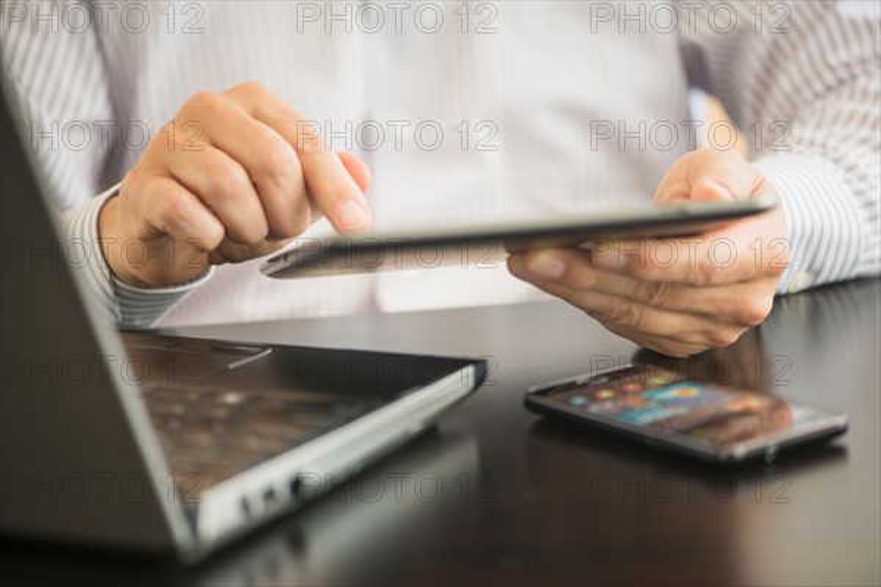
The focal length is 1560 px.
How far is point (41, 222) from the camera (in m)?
0.473
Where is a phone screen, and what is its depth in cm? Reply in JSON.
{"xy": [687, 410], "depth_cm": 61.1}
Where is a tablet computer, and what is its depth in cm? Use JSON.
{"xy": [498, 238], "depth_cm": 57.6}
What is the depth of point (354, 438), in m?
0.566
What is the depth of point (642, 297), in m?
0.719
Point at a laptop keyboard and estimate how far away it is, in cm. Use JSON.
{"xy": [238, 427], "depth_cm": 57.5}
